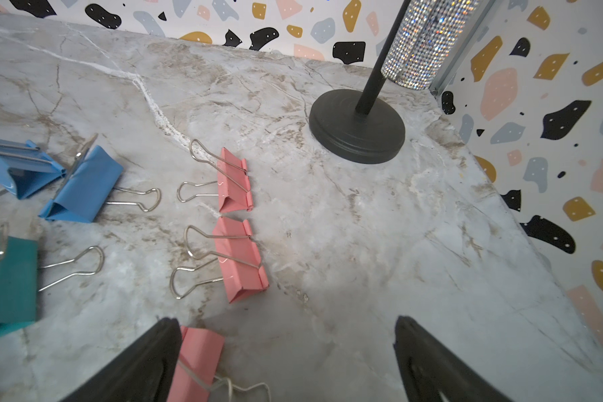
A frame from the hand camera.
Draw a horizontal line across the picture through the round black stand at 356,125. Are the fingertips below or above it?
below
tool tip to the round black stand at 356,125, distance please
20.6 cm
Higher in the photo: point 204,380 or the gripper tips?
the gripper tips
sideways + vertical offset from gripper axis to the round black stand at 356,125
right by 7.2 cm; up by 4.7 cm
